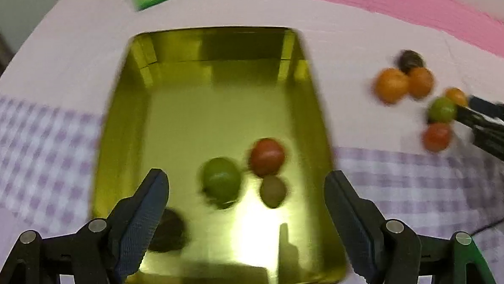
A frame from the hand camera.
> Hooking the green fruit located at (443,109) and towing it leftward across the picture would take it which way, away from the centre or toward the centre?
Toward the centre
> Would pushing the green fruit located at (443,109) away from the red-orange tomato located at (268,155) send it rightward in this image?
Yes
